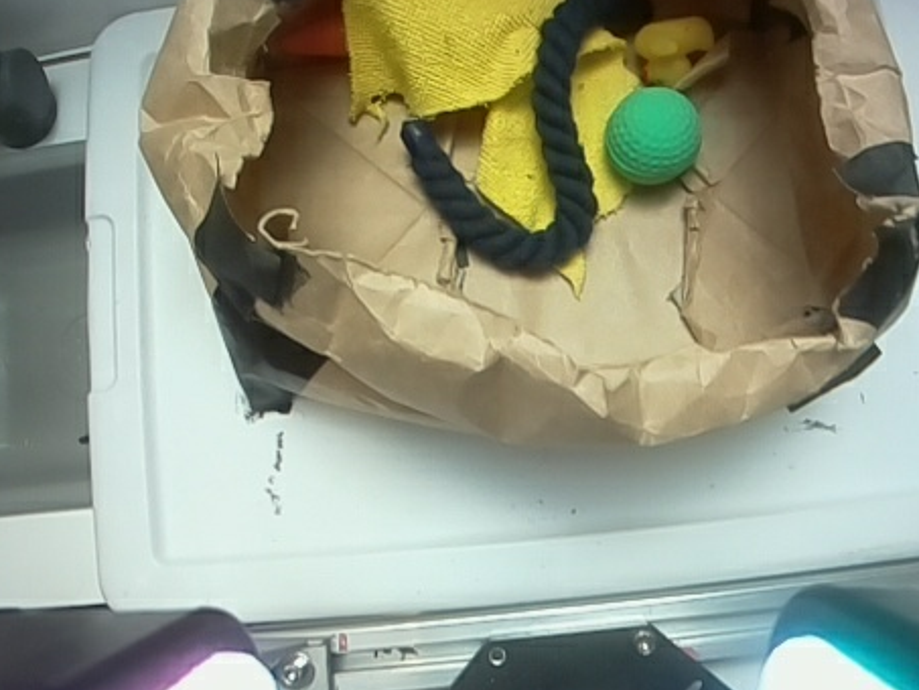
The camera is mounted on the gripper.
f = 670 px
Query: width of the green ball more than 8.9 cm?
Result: no
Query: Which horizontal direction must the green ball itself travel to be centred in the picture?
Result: left
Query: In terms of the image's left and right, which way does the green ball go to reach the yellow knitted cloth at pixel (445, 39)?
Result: left
